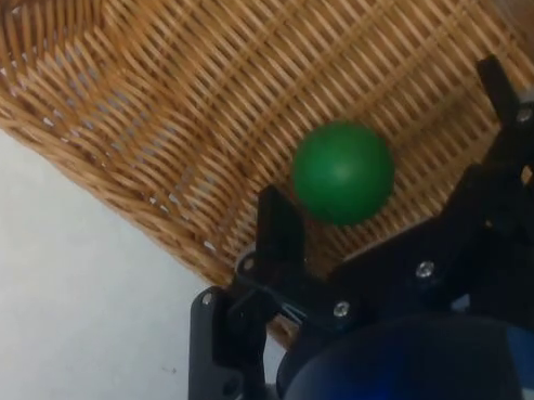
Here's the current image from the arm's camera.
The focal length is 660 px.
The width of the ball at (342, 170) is 4.4cm.
